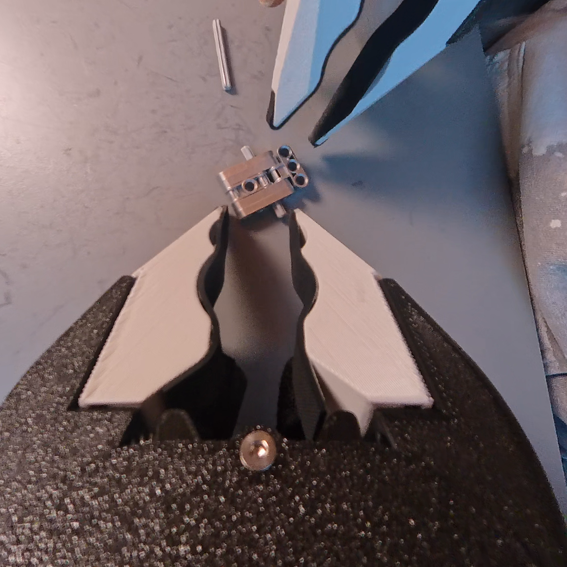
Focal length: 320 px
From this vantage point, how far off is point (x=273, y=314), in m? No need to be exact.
0.15
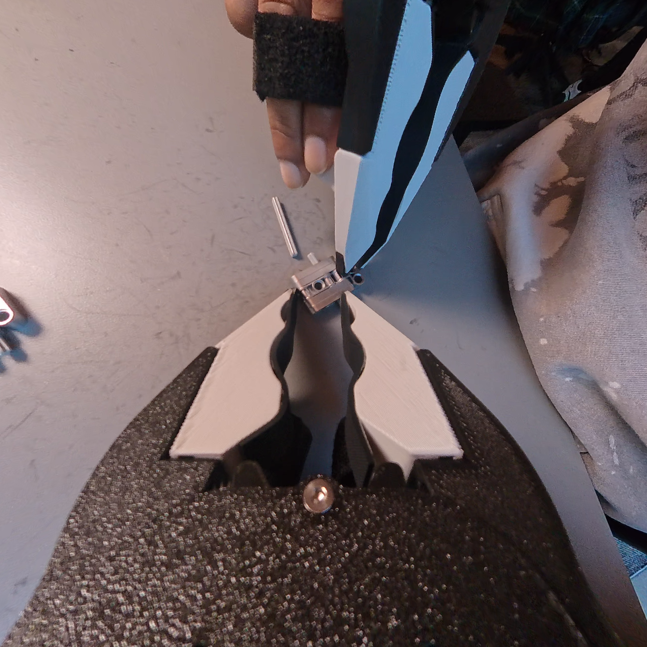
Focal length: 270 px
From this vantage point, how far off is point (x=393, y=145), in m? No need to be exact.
0.11
